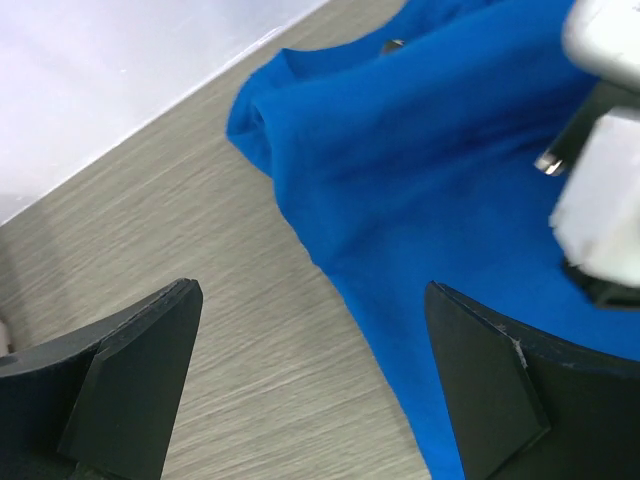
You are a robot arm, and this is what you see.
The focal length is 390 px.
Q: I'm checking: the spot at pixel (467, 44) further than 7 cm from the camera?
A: Yes
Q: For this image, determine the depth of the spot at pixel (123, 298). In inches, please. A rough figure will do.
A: 11 in
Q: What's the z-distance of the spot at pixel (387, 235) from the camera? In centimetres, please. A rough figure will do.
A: 23 cm
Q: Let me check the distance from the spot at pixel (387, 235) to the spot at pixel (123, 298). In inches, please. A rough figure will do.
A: 8 in
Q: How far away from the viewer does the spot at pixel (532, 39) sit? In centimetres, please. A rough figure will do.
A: 18 cm
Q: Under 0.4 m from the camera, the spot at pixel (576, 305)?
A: Yes
